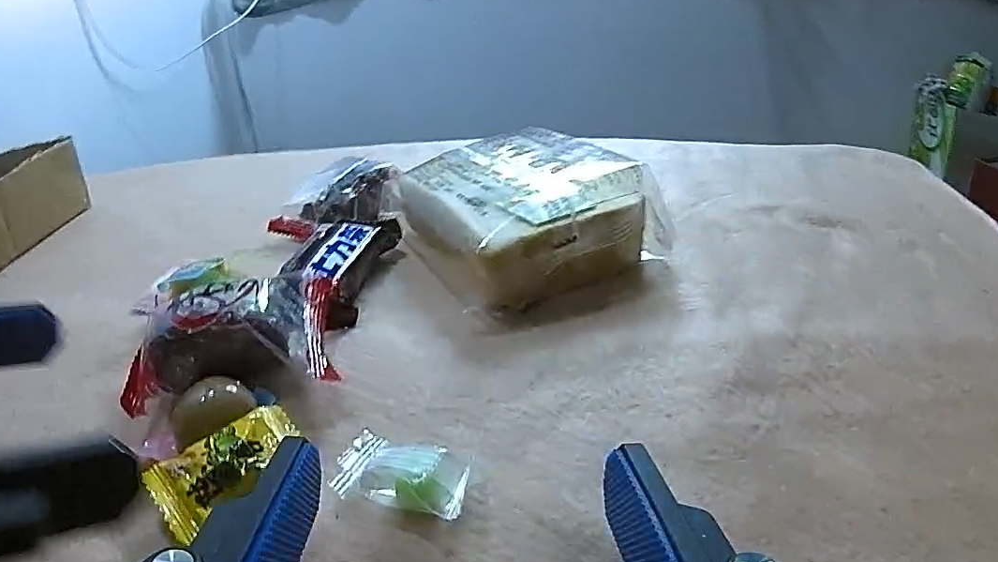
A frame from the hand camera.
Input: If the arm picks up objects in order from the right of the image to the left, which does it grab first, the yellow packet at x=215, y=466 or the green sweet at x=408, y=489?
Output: the green sweet
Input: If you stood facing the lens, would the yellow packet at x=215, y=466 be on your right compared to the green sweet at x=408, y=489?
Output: yes
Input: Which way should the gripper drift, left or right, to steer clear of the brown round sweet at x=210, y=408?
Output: right
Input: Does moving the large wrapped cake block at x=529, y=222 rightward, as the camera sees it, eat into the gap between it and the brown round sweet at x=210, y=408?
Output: no
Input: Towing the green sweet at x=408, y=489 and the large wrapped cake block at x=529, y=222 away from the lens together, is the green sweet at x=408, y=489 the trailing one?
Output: yes
